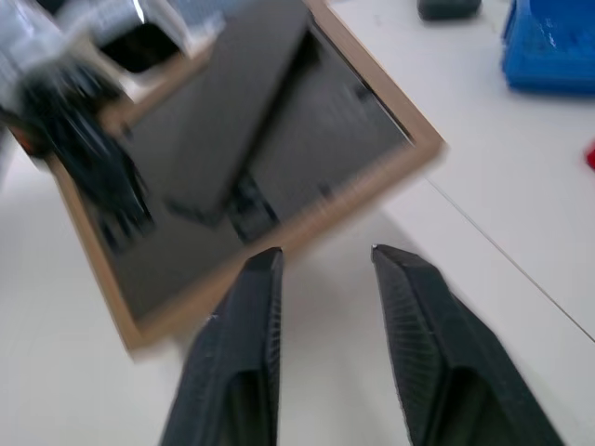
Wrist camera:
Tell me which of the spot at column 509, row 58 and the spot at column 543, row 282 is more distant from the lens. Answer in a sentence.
As for the spot at column 509, row 58 and the spot at column 543, row 282, the farther away is the spot at column 509, row 58.

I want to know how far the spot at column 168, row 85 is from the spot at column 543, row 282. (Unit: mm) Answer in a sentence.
The estimated distance from the spot at column 543, row 282 to the spot at column 168, row 85 is 249 mm.

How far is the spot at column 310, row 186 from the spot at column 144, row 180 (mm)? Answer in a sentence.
The straight-line distance between the spot at column 310, row 186 and the spot at column 144, row 180 is 86 mm.

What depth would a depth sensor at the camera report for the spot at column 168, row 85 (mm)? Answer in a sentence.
From the lens, the spot at column 168, row 85 is about 190 mm away.

